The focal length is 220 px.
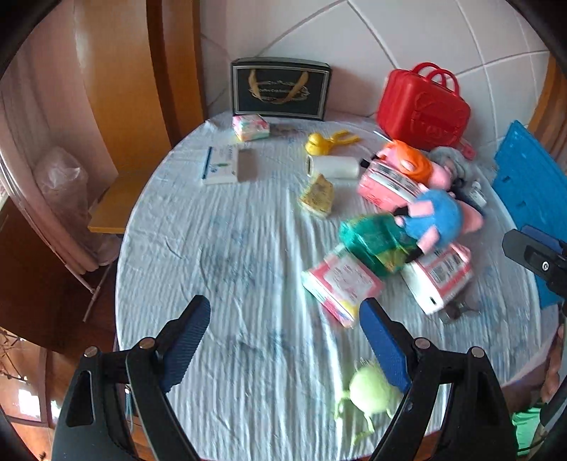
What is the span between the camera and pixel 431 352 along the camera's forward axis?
0.064 m

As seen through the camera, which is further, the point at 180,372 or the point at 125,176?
the point at 125,176

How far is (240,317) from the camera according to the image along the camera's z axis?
0.269m

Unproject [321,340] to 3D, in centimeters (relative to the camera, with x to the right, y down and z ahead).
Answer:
(5.0, 12.9, 25.8)

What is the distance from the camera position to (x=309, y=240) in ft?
1.128

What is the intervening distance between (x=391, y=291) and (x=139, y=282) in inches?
15.30

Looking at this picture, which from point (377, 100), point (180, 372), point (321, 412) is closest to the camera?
point (180, 372)

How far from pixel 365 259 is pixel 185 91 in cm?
67.1

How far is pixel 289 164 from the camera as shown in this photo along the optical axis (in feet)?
1.482

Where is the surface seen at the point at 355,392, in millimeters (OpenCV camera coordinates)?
(83, 173, 194)

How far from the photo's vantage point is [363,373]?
0.205m

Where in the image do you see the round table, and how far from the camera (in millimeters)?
(220, 248), 325 millimeters

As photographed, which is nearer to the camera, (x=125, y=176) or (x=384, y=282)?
(x=384, y=282)

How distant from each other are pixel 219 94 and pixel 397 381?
0.827 metres

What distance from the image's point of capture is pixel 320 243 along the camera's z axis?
0.341m

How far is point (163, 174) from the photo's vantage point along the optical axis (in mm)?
415

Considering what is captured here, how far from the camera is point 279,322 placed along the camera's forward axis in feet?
0.883

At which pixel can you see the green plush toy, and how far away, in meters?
[370,390], 0.185 meters

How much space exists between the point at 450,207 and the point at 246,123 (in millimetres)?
460
